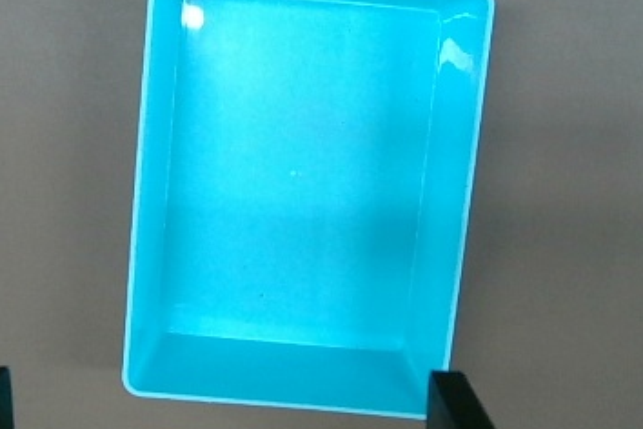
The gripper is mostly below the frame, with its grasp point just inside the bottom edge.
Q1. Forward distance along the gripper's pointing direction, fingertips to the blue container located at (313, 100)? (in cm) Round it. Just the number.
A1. 44

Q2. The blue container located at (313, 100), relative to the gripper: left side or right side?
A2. right

